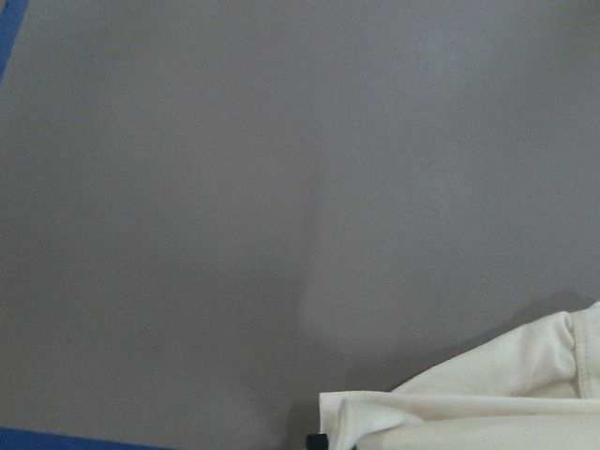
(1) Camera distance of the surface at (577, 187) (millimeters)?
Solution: The distance from the camera to the surface at (577, 187) is 237 millimetres.
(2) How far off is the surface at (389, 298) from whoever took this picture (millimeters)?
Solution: Along the camera's viewing axis, the surface at (389, 298) is 208 millimetres out.
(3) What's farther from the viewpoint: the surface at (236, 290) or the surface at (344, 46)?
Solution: Of the surface at (236, 290) and the surface at (344, 46), the more distant from the viewpoint is the surface at (344, 46).
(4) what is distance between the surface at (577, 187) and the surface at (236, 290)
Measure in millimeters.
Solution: The distance separating the surface at (577, 187) and the surface at (236, 290) is roughly 190 millimetres.
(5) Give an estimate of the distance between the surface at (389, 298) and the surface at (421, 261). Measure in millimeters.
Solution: The distance separating the surface at (389, 298) and the surface at (421, 261) is roughly 25 millimetres.
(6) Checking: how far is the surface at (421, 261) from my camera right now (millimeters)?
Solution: The distance from the camera to the surface at (421, 261) is 214 millimetres.
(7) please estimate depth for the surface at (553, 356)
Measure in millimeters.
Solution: The z-distance from the camera to the surface at (553, 356) is 207 millimetres.
